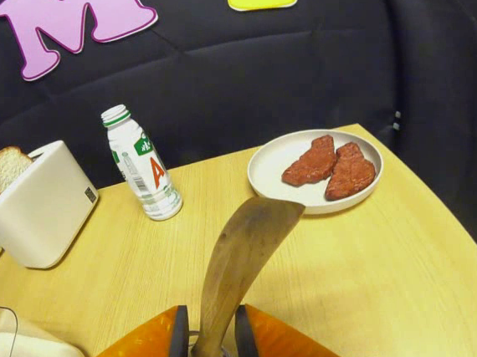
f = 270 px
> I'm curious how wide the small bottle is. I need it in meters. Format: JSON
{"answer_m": 0.058}
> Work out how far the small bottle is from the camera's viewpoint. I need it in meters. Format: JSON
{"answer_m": 0.355}
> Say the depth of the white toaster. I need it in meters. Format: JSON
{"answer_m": 0.374}
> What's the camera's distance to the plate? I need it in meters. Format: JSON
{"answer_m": 0.350}
